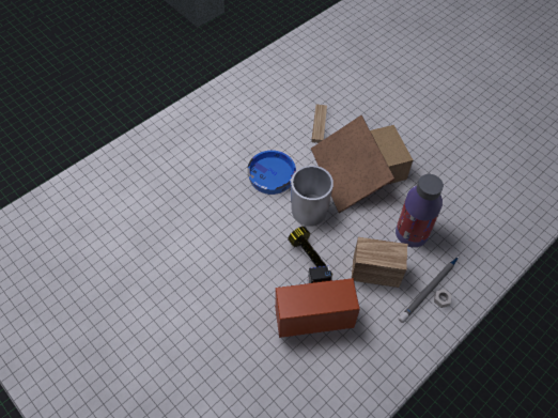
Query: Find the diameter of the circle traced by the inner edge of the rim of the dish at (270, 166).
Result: 0.06 meters
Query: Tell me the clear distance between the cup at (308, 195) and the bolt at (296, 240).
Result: 0.01 meters
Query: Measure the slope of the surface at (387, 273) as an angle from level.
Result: 90 degrees
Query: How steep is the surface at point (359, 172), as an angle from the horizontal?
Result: 34 degrees
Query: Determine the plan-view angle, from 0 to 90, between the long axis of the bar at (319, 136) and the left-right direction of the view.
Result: 83 degrees
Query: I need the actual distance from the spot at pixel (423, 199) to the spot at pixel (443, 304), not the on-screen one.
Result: 0.14 meters
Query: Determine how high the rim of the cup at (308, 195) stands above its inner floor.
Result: 0.06 meters
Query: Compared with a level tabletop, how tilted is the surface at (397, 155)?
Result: 0 degrees
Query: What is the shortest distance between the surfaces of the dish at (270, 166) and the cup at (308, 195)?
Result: 0.02 meters
